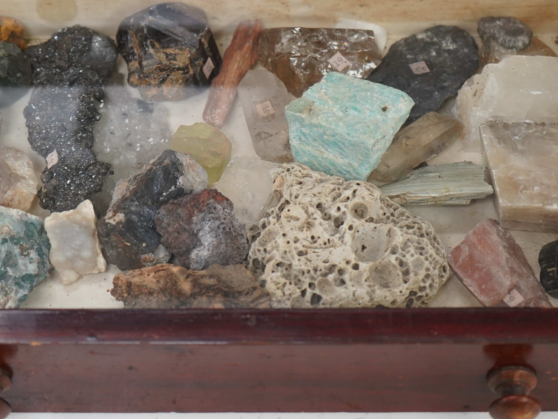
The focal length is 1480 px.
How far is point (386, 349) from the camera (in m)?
0.685
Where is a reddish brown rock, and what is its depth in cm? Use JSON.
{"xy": [189, 287], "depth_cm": 72.0}
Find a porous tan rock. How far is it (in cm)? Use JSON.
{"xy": [342, 246], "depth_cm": 72.9}
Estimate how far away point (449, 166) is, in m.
0.779
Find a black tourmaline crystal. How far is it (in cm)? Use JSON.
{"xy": [429, 67], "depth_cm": 82.1}
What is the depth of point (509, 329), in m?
0.681
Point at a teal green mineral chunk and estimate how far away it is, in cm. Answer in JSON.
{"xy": [345, 124], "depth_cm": 77.2}
